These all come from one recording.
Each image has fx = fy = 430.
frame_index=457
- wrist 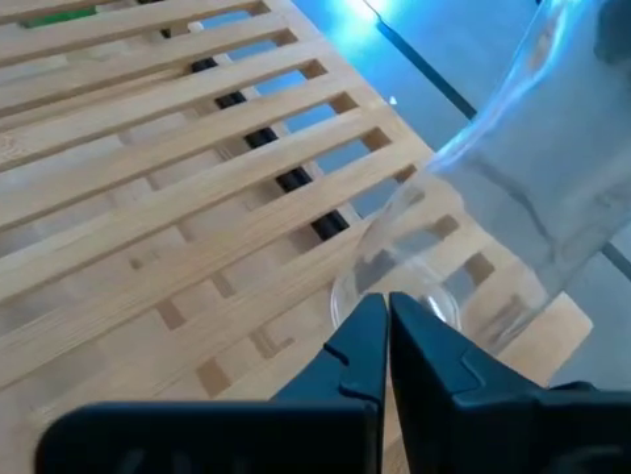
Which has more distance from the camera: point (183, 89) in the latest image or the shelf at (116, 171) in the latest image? The more distant is point (183, 89) in the latest image.
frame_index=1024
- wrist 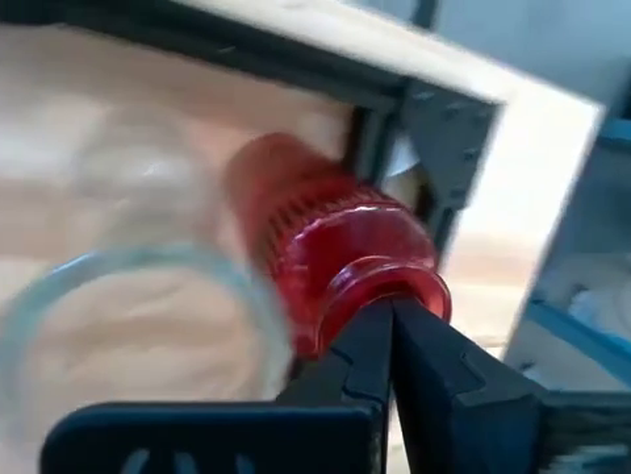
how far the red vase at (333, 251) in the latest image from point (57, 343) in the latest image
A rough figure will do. The distance is about 6 inches.
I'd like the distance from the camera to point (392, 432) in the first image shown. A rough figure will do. Looks like 6 inches.
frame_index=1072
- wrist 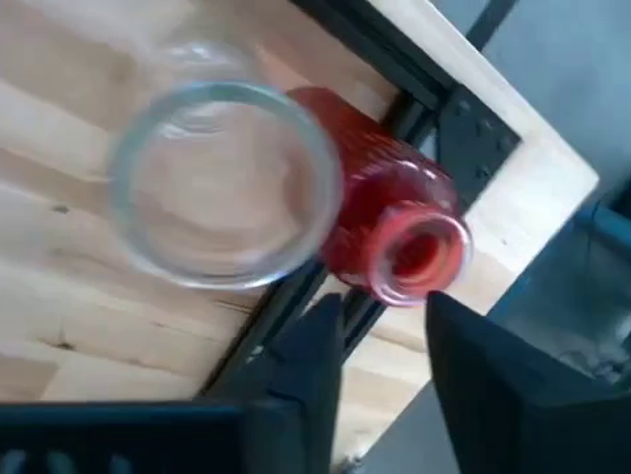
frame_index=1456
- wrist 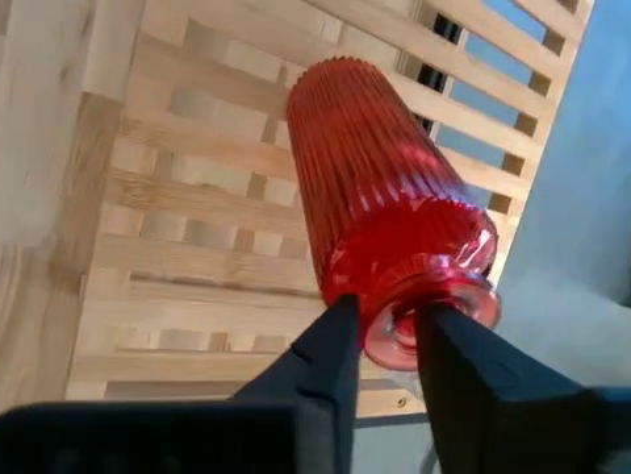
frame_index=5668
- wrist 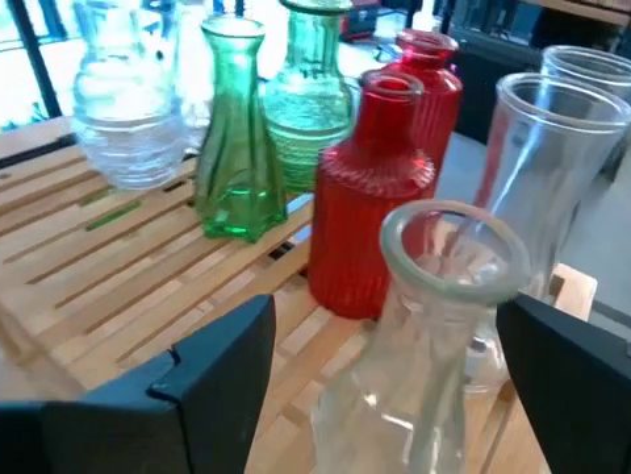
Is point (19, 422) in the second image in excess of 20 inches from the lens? no
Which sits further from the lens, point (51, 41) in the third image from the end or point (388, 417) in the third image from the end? Point (388, 417) in the third image from the end sits farther back.
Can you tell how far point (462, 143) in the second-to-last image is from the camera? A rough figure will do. About 10 inches from the camera.
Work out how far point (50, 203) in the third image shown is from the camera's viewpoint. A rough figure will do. 9 inches, roughly.
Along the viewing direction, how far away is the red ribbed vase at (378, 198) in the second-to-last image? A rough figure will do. Its depth is about 4 inches.
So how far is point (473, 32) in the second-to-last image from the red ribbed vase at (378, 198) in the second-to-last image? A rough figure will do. It's about 7 inches.
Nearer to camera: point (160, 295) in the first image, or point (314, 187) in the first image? Point (160, 295) in the first image, it seems.
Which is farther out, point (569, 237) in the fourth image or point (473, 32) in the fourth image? Probably point (569, 237) in the fourth image.
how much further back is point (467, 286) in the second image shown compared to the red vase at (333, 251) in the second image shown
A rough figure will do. Close to 7 inches.
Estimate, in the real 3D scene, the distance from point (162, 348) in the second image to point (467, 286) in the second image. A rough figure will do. Estimated: 8 inches.
